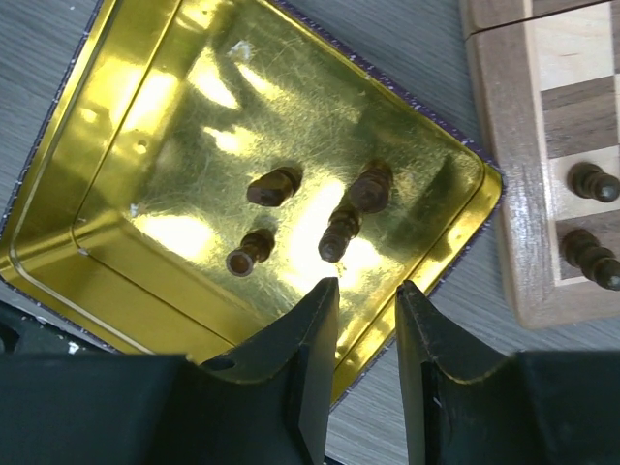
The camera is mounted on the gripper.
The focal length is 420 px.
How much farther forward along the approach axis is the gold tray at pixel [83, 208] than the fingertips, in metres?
about 0.075 m
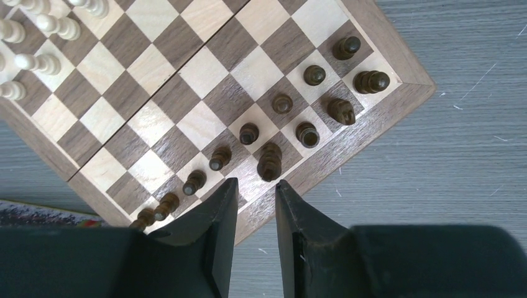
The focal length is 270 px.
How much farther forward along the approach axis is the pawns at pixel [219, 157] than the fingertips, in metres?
about 0.045 m
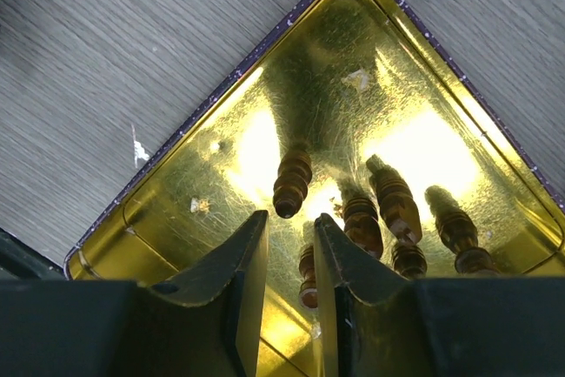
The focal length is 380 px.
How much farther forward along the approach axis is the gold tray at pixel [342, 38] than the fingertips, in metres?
about 0.064 m
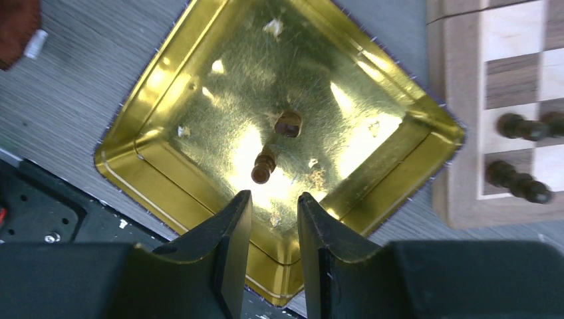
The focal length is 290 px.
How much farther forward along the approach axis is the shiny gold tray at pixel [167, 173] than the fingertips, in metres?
about 0.061 m
